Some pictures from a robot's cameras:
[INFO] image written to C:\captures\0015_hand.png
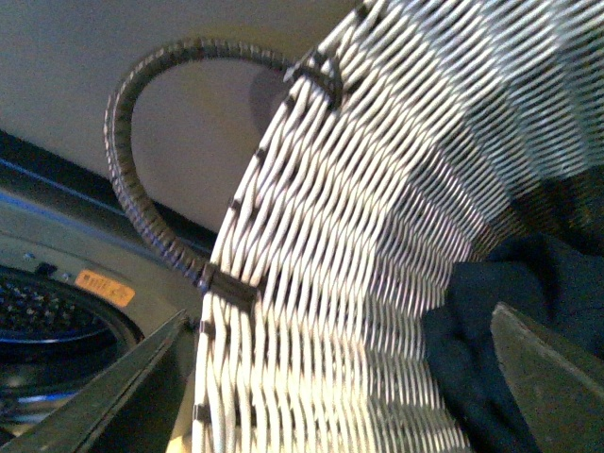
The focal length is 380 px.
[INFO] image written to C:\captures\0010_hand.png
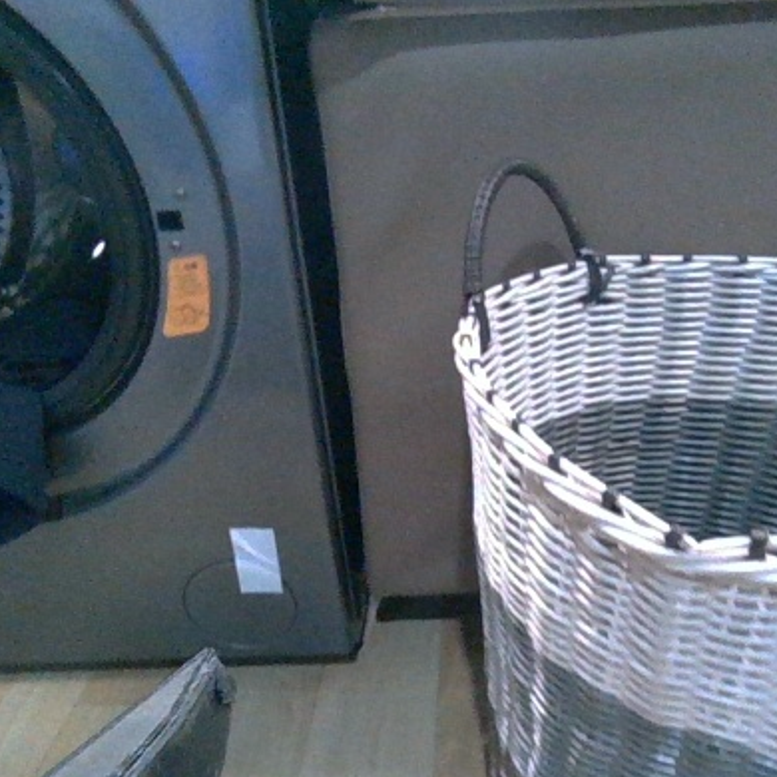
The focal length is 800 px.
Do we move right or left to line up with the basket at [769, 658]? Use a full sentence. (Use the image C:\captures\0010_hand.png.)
Aligning the TCP with the basket at [769, 658] requires a shift to the right.
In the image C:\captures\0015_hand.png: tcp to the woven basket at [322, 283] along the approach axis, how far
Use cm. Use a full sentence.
Ignoring sideways offset, the woven basket at [322, 283] is ahead of the fingertips along the gripper's pointing direction by 11.0cm.
